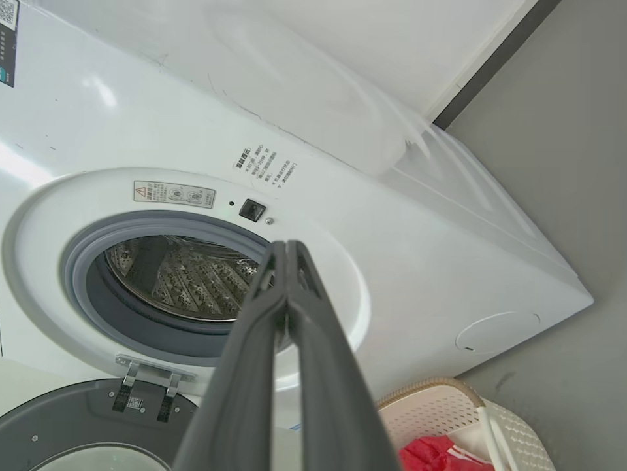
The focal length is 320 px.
Input: What's the depth of the point at (377, 265) in this frame? Answer in a sentence.
Output: In this image, the depth of the point at (377, 265) is roughly 0.372 meters.
Input: What depth does the camera see the point at (367, 324) at? Tell me briefly.
Output: The depth of the point at (367, 324) is 0.450 meters.
Input: What distance separates the point at (99, 415) from the camera? Answer in a sentence.
Output: Relative to the camera, the point at (99, 415) sits at a depth of 0.479 meters.
Input: Work out how far the point at (406, 154) is from the camera's viewpoint. Answer in a sentence.
Output: The point at (406, 154) has a depth from the camera of 0.438 meters.
Input: Out of the point at (240, 78) and the point at (386, 314), which is closer in? Answer in a sentence.
Output: In the depth comparison of the point at (240, 78) and the point at (386, 314), the closer one is the point at (240, 78).
Input: Tell me the distance from the camera to the point at (148, 398). Answer in a sentence.
Output: The point at (148, 398) appears at a camera distance of 0.526 meters.
Input: In three-dimensional space, how far apart are the point at (386, 314) and the point at (377, 265)? Answer in a sentence.
Output: The point at (377, 265) lies at a distance from the point at (386, 314) of about 0.099 meters.
Input: Length of the straight line joining the point at (367, 324) and the point at (406, 154)? Answer in a sentence.
Output: The direct distance between the point at (367, 324) and the point at (406, 154) works out to 0.236 meters.
